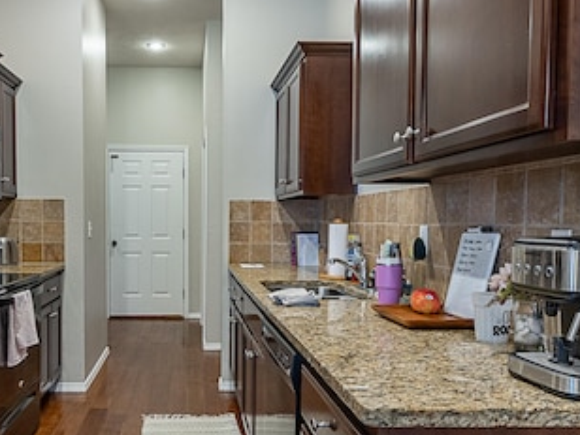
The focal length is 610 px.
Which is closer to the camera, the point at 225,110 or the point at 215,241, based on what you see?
the point at 225,110

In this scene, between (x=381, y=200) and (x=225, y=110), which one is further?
(x=225, y=110)

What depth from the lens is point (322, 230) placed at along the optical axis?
167 inches

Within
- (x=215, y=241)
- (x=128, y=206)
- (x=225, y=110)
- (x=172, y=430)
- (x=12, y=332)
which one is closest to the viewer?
(x=12, y=332)

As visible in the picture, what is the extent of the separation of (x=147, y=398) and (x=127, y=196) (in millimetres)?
3511

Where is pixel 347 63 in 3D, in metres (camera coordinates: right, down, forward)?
(0.30, -0.85, 3.52)

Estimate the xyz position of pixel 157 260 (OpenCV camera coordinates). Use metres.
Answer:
(-1.60, 0.52, 7.14)

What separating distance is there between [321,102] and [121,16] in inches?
114

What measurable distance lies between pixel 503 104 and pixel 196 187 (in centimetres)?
614

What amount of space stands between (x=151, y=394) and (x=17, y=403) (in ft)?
4.34

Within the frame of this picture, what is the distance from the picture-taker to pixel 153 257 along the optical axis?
23.4ft

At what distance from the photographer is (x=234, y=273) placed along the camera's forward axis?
3.53 meters

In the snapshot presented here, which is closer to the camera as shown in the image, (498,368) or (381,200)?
(498,368)

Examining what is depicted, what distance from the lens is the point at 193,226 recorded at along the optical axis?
23.6 ft

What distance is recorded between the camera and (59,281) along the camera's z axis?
3938mm

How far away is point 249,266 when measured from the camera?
409 centimetres

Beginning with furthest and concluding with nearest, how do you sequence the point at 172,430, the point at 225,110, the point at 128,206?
the point at 128,206 → the point at 225,110 → the point at 172,430

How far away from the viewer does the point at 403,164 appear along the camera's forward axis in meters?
1.85

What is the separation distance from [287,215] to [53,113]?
1783 millimetres

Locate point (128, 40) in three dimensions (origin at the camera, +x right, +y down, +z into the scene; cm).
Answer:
(-167, -182, 619)

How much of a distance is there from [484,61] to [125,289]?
20.7ft

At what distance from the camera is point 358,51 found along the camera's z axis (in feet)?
7.49

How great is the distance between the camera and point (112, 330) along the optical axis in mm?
6367
